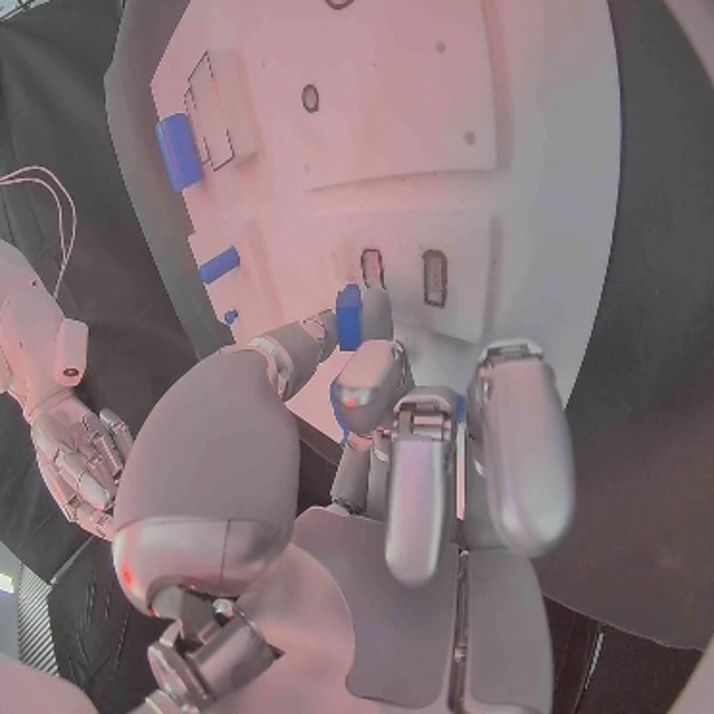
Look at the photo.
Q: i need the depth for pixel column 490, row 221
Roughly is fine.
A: ~10 cm
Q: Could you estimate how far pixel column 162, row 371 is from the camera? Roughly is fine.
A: ~100 cm
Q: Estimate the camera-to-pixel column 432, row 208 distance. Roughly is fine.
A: ~11 cm
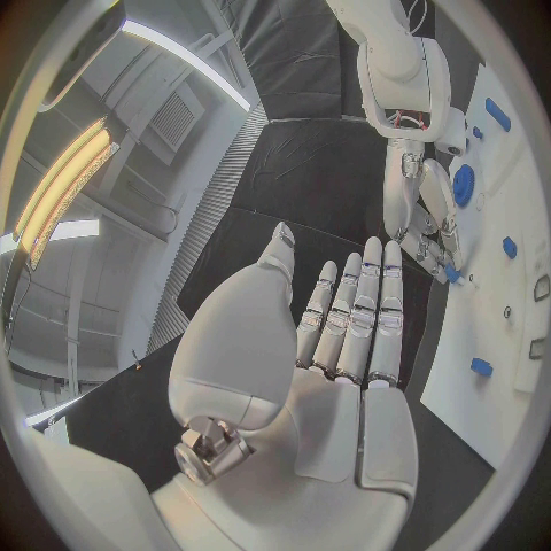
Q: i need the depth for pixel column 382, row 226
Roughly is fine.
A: ~64 cm
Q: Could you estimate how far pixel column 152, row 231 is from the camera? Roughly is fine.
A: ~143 cm
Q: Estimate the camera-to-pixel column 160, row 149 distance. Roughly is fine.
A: ~134 cm
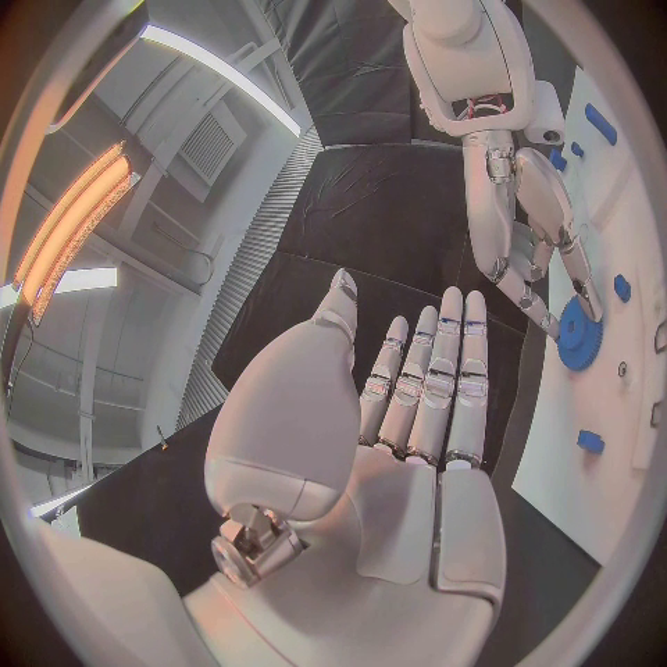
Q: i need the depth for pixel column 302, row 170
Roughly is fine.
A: ~128 cm
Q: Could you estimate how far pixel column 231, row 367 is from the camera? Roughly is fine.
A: ~97 cm
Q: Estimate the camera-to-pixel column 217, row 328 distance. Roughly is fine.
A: ~125 cm
